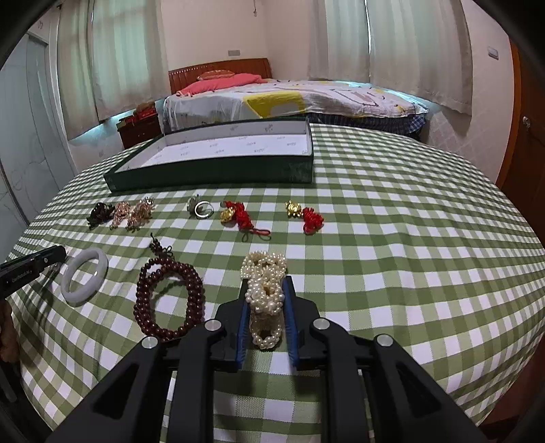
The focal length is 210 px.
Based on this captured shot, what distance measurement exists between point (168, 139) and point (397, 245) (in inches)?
19.43

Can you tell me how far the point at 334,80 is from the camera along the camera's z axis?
1.533m

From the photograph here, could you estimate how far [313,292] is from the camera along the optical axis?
13.1 centimetres

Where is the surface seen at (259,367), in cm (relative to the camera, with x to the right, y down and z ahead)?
(-0.3, 7.1, 9.5)

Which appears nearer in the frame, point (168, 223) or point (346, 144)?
point (168, 223)

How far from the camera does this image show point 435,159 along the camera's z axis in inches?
11.93

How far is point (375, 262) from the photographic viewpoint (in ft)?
0.467

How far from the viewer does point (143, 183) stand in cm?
26.5

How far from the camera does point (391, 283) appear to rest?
0.413ft

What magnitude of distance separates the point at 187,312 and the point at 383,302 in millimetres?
126

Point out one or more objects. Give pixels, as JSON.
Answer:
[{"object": "pearl bracelet", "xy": [264, 292]}]

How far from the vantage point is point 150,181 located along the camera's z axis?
0.856 ft

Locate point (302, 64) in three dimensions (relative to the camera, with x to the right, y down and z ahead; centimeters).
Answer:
(42.5, -194.2, 178.4)

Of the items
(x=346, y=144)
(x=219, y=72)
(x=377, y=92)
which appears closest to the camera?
(x=346, y=144)

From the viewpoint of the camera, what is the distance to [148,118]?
65.40 inches

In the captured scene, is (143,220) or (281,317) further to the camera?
(143,220)

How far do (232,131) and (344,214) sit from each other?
0.317 metres

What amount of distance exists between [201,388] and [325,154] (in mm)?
323
